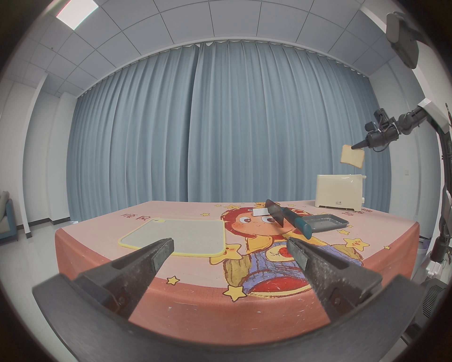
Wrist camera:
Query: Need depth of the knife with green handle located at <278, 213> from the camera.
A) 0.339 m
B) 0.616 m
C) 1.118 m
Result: A) 0.339 m
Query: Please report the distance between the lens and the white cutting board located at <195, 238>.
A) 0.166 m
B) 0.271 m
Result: B) 0.271 m
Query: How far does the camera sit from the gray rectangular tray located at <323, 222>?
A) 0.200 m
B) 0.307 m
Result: B) 0.307 m
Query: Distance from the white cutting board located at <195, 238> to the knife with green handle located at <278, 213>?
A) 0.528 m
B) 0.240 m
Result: B) 0.240 m
